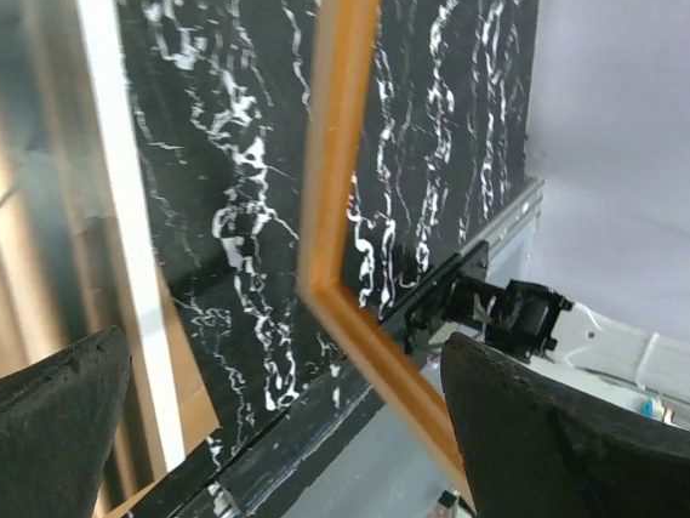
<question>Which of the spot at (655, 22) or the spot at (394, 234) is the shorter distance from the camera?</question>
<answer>The spot at (394, 234).</answer>
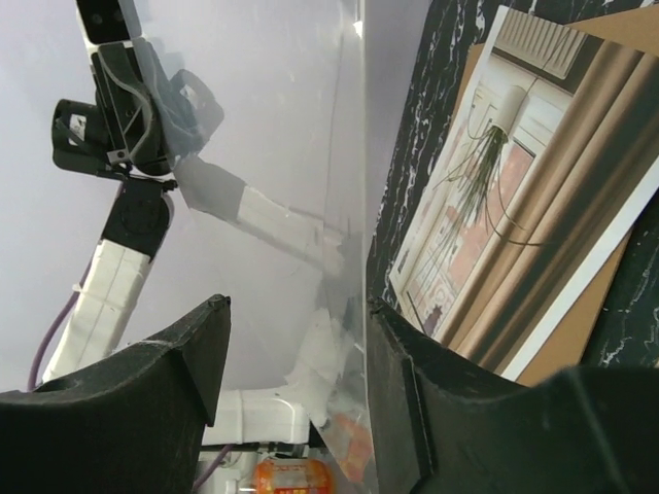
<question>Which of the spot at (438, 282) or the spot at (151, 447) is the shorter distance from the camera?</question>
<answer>The spot at (151, 447).</answer>
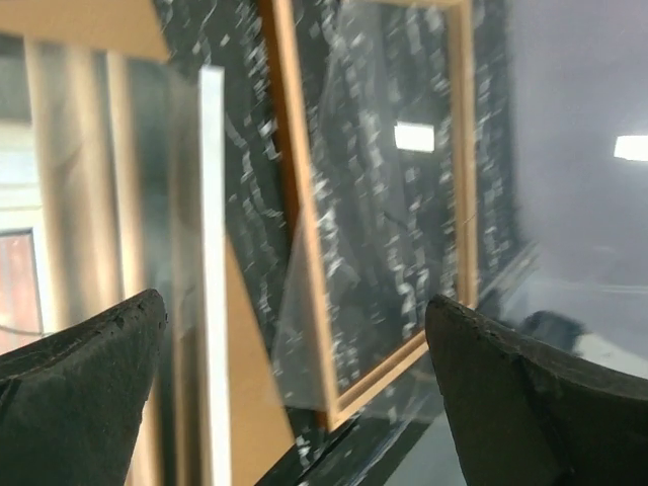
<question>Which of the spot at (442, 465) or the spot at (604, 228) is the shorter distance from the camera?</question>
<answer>The spot at (442, 465).</answer>
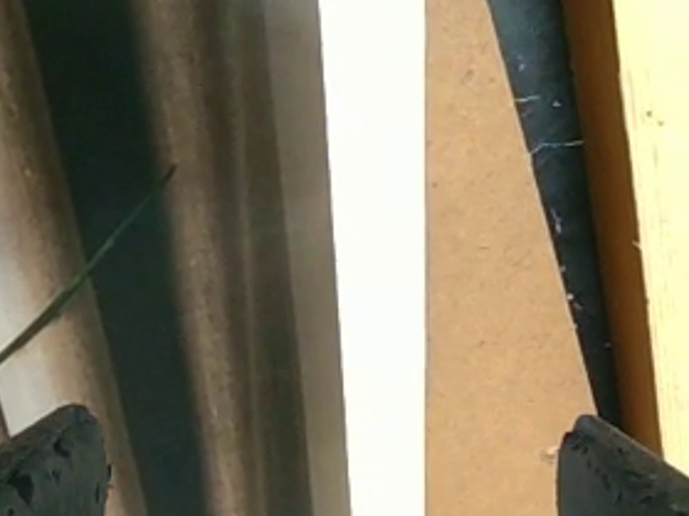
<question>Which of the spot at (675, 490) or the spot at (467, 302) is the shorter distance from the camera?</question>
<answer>The spot at (675, 490).</answer>
